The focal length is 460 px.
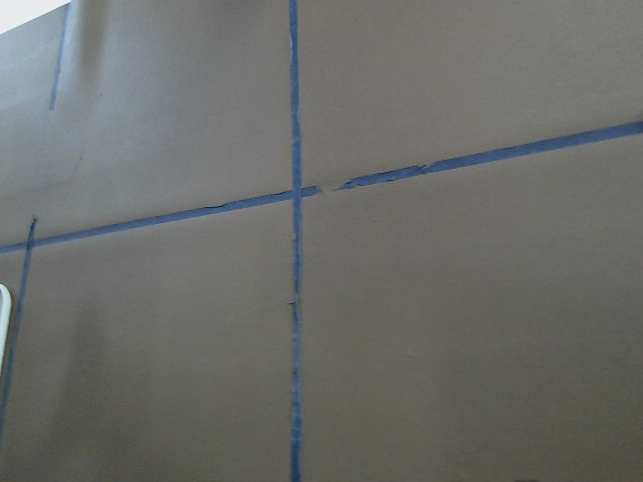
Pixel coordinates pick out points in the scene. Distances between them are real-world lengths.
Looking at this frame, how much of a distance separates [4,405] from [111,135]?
1.188ft

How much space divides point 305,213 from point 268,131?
0.111m

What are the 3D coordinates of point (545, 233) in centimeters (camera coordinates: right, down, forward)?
(17.8, -0.5, 37.1)

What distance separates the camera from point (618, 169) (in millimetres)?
361

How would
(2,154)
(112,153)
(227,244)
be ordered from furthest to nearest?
1. (2,154)
2. (112,153)
3. (227,244)

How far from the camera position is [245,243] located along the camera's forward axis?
0.483 metres

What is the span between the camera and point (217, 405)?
45.0 cm

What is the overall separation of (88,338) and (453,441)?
415 mm

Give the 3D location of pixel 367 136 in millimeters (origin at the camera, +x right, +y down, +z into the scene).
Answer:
(44, -102, 458)

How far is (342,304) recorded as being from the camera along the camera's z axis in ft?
1.393

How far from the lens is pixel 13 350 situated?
58.4cm

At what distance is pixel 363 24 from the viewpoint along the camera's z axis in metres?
0.494

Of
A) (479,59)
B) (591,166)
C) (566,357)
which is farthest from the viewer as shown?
(479,59)

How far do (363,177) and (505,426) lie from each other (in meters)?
0.245

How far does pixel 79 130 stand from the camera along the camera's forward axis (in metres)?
0.641

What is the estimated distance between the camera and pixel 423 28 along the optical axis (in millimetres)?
463

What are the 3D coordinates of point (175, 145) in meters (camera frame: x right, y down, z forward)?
(-0.178, -0.114, 0.560)

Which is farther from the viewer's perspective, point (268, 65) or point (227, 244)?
point (268, 65)

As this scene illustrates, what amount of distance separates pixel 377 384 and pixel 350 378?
2.5 centimetres

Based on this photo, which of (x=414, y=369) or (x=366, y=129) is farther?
(x=366, y=129)

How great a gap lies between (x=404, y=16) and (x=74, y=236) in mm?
473

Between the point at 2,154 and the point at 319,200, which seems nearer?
the point at 319,200

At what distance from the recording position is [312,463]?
399mm
